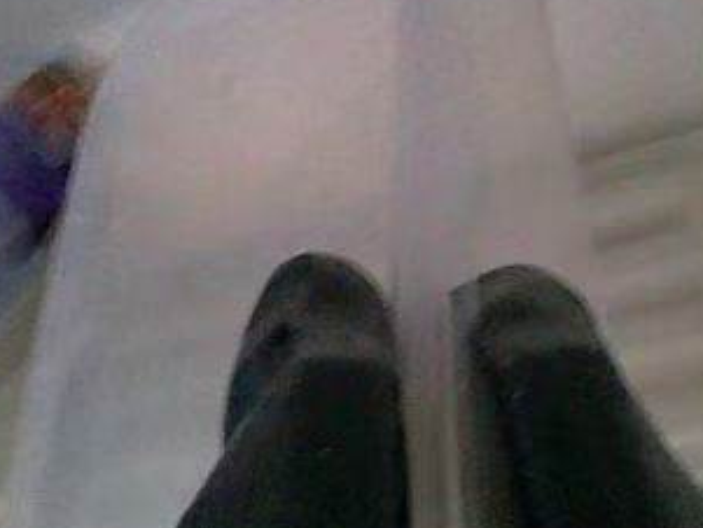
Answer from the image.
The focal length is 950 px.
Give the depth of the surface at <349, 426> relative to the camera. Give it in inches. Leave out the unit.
2.6
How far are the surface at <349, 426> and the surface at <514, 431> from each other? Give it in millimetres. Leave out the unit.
12
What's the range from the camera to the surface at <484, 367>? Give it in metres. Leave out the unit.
0.077
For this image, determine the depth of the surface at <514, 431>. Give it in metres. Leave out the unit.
0.069
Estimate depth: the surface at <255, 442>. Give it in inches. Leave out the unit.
2.7
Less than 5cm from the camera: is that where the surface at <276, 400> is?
nope
